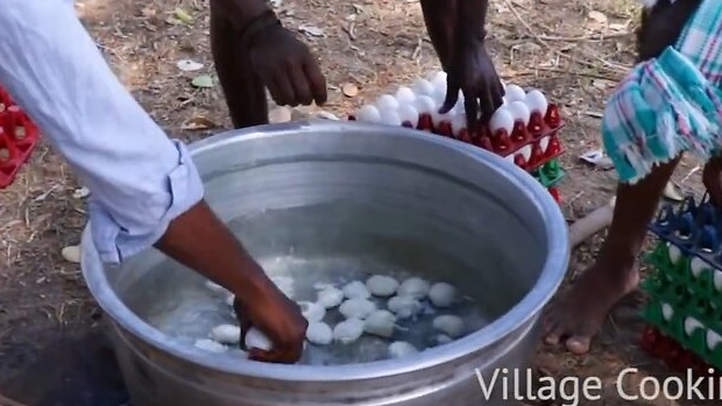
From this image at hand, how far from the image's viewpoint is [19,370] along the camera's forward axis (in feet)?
8.22

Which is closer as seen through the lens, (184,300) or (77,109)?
(77,109)

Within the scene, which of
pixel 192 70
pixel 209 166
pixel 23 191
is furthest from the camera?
pixel 192 70

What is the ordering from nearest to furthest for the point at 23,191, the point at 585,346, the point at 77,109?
the point at 77,109
the point at 585,346
the point at 23,191

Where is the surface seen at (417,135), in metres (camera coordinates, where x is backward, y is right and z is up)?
(-2.23, 0.10, 0.13)

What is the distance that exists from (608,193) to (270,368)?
1.73 meters

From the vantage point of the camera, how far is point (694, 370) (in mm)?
2573

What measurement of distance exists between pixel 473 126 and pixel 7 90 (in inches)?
58.4

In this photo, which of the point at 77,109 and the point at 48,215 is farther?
the point at 48,215

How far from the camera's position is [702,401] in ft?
8.33

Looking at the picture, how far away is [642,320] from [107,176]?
165cm

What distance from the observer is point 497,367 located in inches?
70.9

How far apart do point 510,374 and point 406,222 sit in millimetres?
571

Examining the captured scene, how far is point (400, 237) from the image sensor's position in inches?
94.2

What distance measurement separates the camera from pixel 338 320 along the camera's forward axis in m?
2.31

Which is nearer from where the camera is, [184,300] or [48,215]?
[184,300]

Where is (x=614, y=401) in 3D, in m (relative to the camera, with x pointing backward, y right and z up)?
(-2.51, 0.52, -0.41)

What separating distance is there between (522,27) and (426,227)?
5.74 ft

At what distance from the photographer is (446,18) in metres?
3.01

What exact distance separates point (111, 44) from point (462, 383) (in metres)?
2.44

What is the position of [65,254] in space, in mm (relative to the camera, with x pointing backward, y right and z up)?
(-2875, -730, -127)

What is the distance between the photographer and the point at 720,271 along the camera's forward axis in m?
2.33

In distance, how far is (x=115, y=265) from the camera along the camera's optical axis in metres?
2.02
